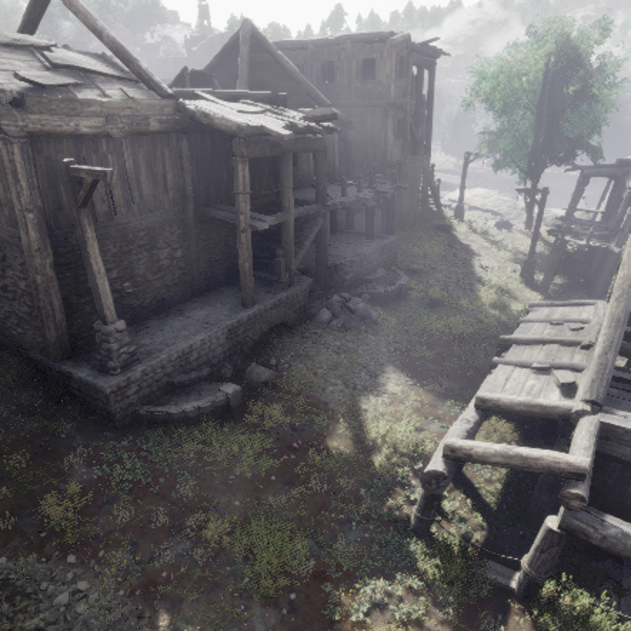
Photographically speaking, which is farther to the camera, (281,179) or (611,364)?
(281,179)

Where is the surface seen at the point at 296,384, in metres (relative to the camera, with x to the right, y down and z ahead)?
(-0.57, 2.14, 13.66)

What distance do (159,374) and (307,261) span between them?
9359 mm

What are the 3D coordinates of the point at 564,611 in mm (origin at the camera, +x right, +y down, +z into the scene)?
(4507, 5362, 7665)

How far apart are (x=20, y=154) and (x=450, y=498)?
1240 centimetres

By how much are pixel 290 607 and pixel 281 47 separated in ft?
88.8

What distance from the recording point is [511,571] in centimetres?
873

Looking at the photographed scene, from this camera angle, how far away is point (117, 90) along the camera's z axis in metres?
12.9

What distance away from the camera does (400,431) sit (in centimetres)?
1228

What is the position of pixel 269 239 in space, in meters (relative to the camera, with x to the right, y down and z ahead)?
(-1.86, -2.99, 18.90)

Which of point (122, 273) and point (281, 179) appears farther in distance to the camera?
point (281, 179)

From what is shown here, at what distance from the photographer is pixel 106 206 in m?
12.5

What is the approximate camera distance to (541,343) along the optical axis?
13.5 m

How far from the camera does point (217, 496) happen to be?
32.0ft

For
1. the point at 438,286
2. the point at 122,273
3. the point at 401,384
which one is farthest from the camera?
the point at 438,286

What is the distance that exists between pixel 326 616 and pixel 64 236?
1046 centimetres

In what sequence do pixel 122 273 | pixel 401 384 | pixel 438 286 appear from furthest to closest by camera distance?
1. pixel 438 286
2. pixel 401 384
3. pixel 122 273

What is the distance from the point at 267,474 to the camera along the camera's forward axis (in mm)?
10499

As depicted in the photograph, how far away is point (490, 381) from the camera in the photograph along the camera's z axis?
11.4 meters

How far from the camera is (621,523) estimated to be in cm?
727

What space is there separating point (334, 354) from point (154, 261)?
6424mm

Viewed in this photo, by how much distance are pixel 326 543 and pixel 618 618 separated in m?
5.67

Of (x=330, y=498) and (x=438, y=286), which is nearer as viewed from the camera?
(x=330, y=498)
